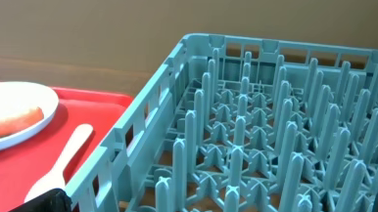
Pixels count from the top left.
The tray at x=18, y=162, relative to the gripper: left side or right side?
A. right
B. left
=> B
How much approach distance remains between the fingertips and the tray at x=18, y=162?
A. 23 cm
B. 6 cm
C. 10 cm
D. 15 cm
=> A
